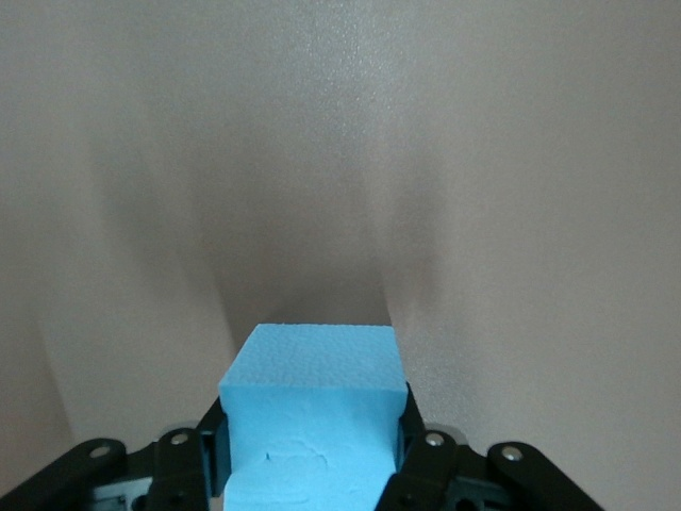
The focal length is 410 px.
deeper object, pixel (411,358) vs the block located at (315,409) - Pixel (411,358)
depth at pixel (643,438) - 19.0 centimeters
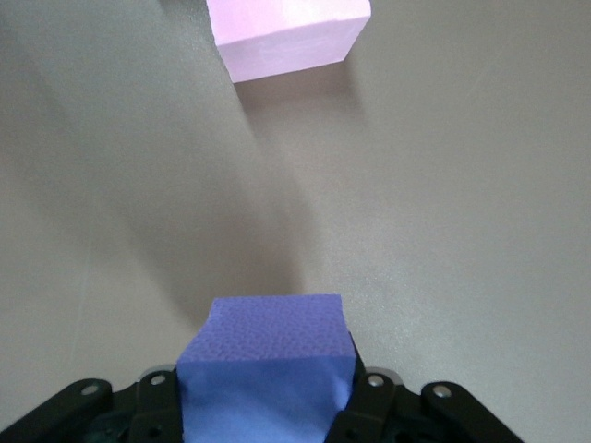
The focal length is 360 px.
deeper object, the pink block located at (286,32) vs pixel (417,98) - Pixel (417,98)
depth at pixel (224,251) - 21.0 centimeters
